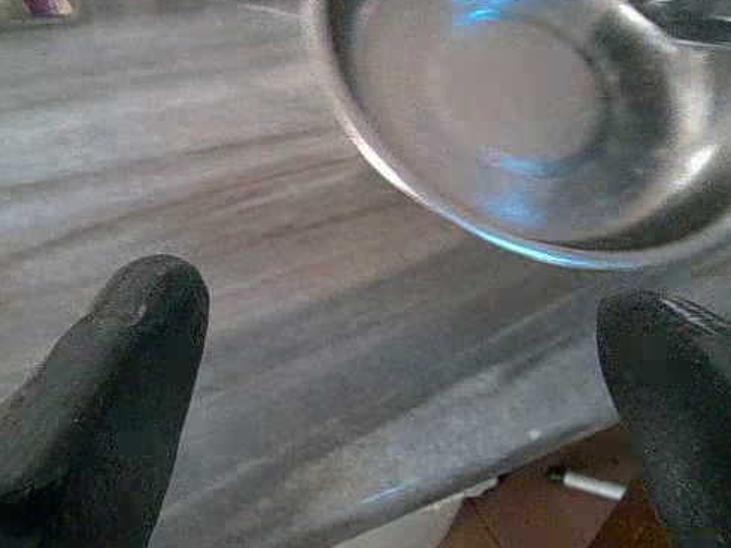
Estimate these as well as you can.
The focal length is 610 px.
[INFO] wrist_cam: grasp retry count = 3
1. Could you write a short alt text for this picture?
Two dark gripper fingers hover over a grey streaked surface beside a shiny metal bowl.
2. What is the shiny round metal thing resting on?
A grey streaked surface
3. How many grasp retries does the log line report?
The log line reports 3 grasp retries.
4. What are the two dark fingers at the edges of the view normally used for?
Gripping and picking up objects
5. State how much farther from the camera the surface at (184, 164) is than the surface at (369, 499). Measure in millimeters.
117mm
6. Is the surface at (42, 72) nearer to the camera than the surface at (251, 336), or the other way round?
The surface at (251, 336)
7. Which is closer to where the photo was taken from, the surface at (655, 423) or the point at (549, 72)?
The surface at (655, 423)
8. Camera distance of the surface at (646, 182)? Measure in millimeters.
223mm
